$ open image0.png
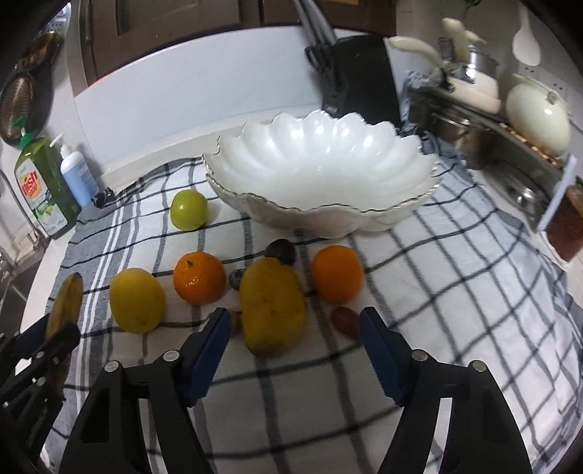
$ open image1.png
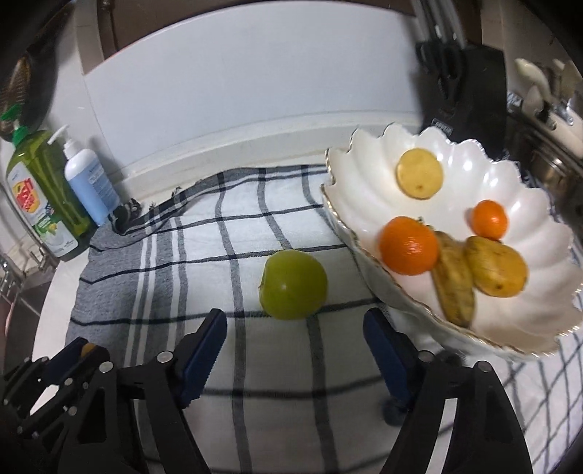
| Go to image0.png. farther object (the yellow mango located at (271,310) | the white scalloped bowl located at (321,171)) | the white scalloped bowl |
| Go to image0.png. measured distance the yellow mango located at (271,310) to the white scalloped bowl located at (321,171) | 9.4 in |
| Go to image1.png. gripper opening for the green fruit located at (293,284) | 1.7 in |
